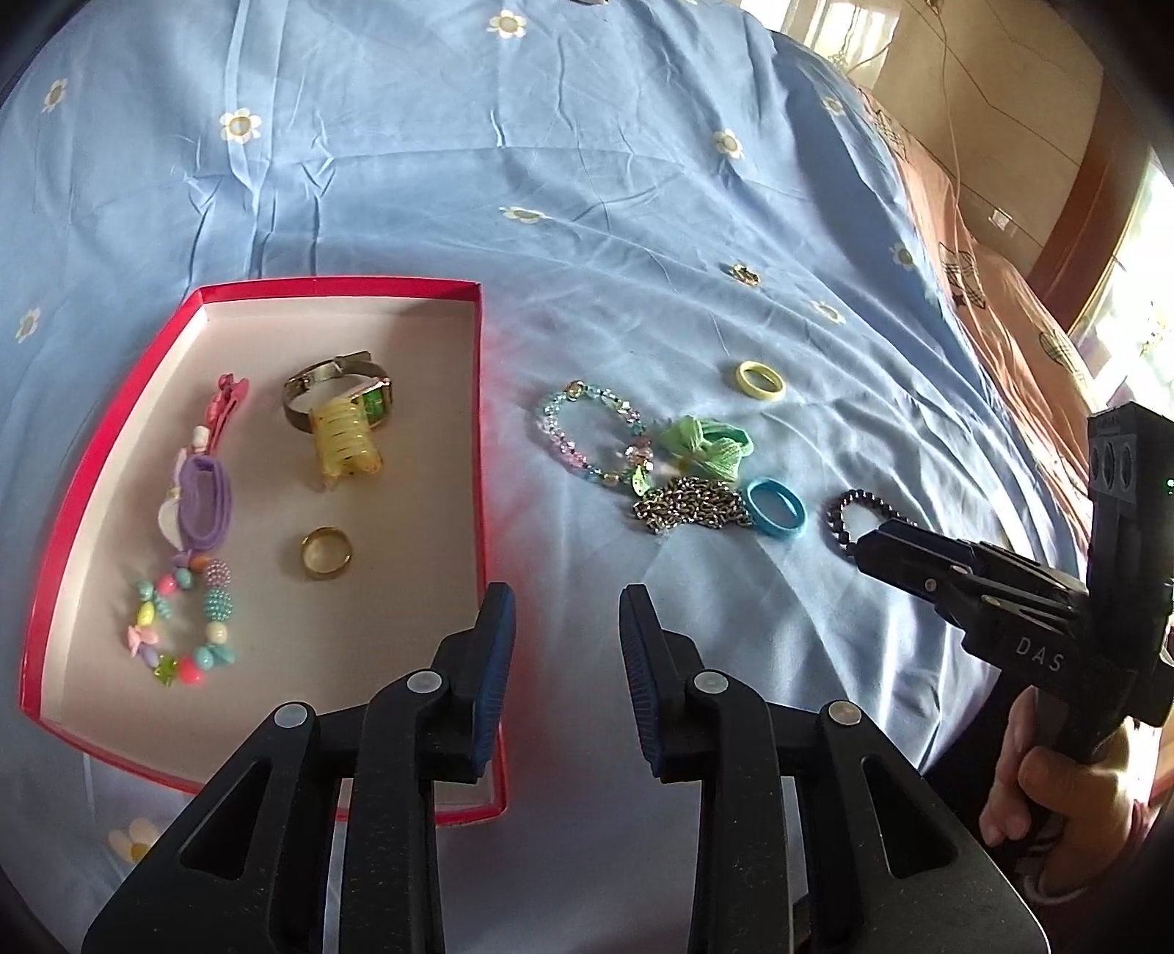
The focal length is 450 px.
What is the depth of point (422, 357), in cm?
24.7
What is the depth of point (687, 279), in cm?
34.6
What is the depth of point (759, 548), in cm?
20.4
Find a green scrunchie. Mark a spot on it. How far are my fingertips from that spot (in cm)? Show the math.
Where the fingertips would meet: at (564, 600), depth ≈ 13.1 cm
Green scrunchie: at (715, 448), depth ≈ 22.9 cm
Ahead = object depth − fingertip depth = 22.9 − 13.1 = 9.8 cm
Right of the fingertips ≈ 7.9 cm
Down from the fingertips ≈ -5.3 cm
Straight-line distance = √(ahead² + right² + down²) = √(9.8² + 7.9² + (-5.3)²) = 13.7 cm
